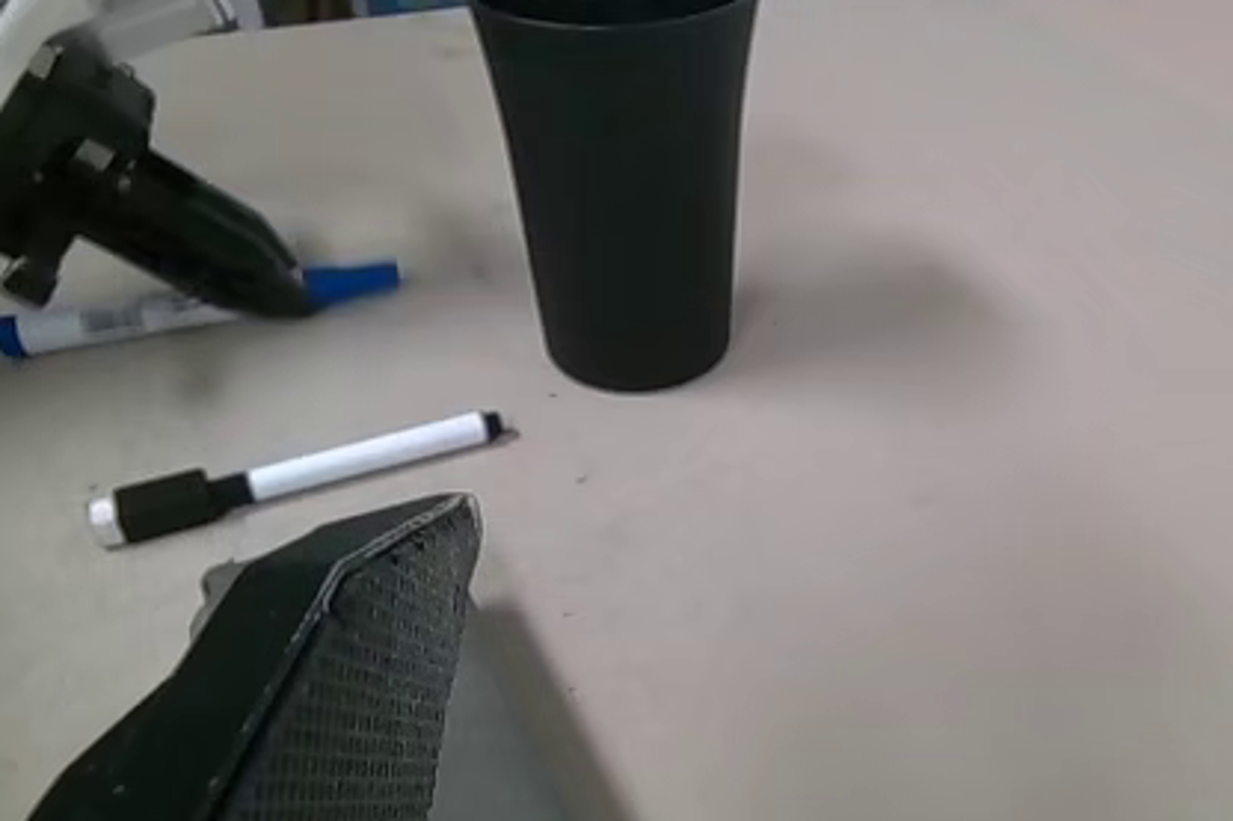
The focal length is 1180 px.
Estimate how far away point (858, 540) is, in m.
0.306
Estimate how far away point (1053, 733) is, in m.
0.253
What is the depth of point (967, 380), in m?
0.367
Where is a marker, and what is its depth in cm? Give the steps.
Pixel: (188, 499)
Edges: (90, 526), (499, 417)
Apparent size = sqrt((499 - 90)^2 + (526 - 417)^2) = 423 px
True size: about 10.8 cm
Distance = focal length * true size / apparent size = 1180 * 10.8 / 423 = 30.1 cm
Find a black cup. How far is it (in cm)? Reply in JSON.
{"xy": [615, 253], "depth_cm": 33.4}
